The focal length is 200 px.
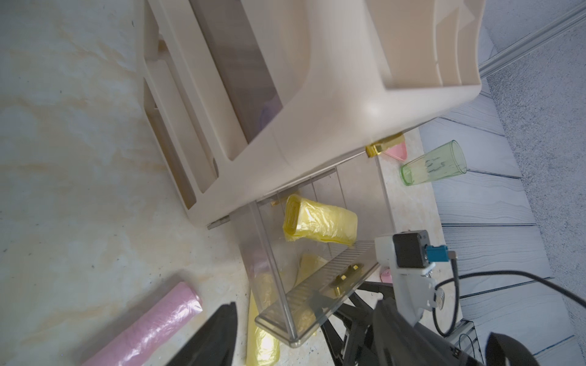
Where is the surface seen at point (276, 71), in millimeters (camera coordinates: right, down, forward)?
(-8, -41, 73)

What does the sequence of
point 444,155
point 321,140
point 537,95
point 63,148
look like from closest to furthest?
1. point 321,140
2. point 63,148
3. point 444,155
4. point 537,95

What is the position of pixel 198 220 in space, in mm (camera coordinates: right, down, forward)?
(-111, 28, 224)

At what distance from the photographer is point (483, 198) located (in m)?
0.646

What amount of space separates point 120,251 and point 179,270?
0.057 m

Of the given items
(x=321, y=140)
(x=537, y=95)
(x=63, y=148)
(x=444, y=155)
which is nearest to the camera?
(x=321, y=140)

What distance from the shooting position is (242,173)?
11.5 centimetres

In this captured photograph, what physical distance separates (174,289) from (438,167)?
1.921ft

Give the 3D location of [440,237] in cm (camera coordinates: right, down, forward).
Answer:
(45.2, 13.0, 66.1)

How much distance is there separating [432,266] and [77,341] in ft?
1.070

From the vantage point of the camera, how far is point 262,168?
0.101m

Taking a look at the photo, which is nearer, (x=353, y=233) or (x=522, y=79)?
(x=353, y=233)

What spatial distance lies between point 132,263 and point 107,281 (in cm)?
2.2

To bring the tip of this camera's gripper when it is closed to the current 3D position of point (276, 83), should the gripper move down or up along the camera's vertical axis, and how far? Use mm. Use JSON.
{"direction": "up", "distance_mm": 88}

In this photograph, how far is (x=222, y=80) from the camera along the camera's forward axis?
12.4 cm

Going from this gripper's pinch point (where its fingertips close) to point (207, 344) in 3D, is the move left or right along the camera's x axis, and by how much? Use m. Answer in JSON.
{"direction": "left", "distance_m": 0.030}

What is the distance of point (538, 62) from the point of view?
1.879ft

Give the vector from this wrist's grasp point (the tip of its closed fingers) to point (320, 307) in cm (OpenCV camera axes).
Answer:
(1.6, 3.7, 7.3)

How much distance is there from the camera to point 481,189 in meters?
0.651

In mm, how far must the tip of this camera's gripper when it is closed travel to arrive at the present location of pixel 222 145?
92

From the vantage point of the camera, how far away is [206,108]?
0.388ft

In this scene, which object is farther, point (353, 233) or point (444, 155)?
point (444, 155)

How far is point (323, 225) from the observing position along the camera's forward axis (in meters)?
0.219

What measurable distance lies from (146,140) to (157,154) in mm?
20

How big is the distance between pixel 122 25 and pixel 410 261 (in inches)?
16.52

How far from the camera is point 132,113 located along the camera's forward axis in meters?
0.240
